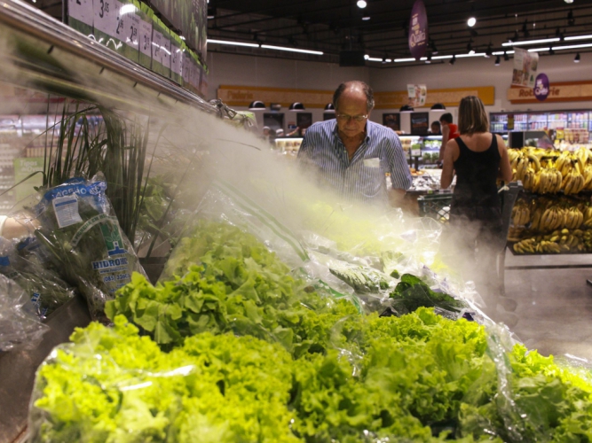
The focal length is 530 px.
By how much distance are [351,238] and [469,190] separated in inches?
112

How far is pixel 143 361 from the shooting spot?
0.93 metres

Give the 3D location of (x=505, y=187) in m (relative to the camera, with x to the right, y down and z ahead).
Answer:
(2.17, -0.35, 5.49)

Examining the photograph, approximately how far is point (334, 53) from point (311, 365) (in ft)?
69.1

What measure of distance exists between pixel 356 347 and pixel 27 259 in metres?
1.03

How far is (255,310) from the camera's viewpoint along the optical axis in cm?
122

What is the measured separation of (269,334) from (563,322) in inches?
204

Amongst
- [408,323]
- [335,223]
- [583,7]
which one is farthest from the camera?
[583,7]

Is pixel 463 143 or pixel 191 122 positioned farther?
pixel 463 143

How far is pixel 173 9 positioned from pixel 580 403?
8.54 ft

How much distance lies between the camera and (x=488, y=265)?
5432 millimetres

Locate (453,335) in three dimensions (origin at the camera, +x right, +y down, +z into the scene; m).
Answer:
(0.40, 0.29, 1.36)

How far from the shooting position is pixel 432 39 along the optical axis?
21.2 meters

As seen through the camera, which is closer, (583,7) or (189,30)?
(189,30)

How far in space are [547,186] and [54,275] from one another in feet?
19.6

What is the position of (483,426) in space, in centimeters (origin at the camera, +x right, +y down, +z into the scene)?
(38, 42, 108)

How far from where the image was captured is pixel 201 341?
1.02m

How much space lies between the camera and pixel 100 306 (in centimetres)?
151

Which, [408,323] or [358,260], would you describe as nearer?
[408,323]

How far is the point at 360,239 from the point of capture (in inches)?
105

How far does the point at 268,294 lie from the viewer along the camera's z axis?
1.34m

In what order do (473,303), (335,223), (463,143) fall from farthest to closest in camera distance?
(463,143) > (335,223) > (473,303)

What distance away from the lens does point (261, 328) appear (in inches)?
47.8
